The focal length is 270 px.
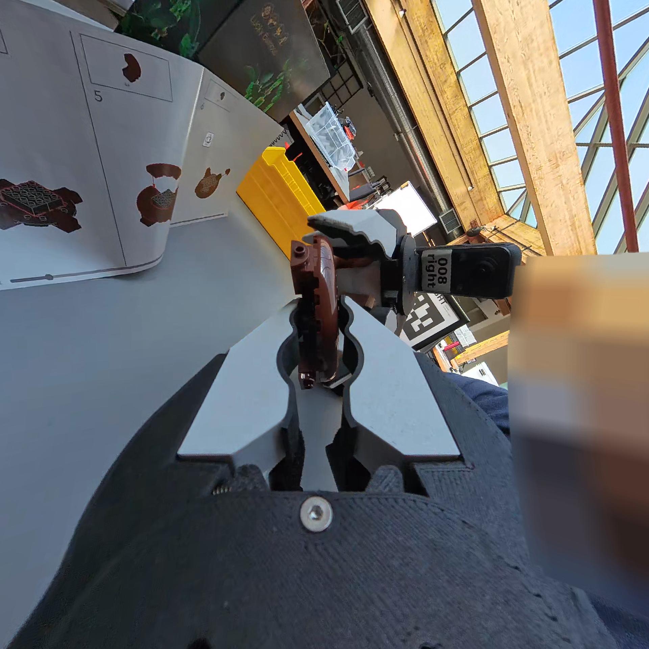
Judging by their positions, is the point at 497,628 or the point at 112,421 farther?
the point at 112,421

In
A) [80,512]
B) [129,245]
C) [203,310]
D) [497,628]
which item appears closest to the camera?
[497,628]

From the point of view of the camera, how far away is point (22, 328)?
7.31 inches

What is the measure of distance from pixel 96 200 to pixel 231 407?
0.258 m

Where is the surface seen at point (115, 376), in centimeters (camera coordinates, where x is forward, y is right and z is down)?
(22.0, -16.9, 4.2)

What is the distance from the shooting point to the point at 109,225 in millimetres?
240

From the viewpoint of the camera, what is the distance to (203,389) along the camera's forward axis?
3.20 inches

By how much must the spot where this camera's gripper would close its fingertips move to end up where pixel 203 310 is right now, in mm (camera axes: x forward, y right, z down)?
(186, -149, -3)

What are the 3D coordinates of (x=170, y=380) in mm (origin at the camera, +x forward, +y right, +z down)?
(257, -146, 53)

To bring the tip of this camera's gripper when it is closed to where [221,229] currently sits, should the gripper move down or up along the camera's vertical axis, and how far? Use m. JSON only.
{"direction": "up", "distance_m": 0.146}

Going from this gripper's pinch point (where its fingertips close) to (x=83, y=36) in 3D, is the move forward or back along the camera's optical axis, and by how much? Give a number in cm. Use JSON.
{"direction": "forward", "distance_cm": 3.5}

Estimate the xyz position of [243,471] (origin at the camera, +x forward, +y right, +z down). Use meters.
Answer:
(0.060, -0.018, 0.032)

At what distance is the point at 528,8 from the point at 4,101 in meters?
5.065

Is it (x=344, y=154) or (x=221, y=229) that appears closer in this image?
(x=221, y=229)

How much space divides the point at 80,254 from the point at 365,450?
11.36 inches

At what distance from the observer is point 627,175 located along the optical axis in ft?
12.311

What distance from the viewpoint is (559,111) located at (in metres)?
3.496

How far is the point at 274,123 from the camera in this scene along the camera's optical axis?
15.44 inches

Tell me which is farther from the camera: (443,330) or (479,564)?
(443,330)

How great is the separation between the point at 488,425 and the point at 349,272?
7.48 inches

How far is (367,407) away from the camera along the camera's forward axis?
7.5cm

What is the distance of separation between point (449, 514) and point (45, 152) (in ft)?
1.039

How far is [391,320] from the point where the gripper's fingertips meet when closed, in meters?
0.096

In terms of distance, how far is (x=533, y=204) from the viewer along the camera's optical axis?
4160mm

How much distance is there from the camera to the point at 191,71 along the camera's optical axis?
0.231m

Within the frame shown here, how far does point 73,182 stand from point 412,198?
4472mm

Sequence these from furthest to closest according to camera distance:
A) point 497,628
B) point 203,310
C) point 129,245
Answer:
point 203,310
point 129,245
point 497,628
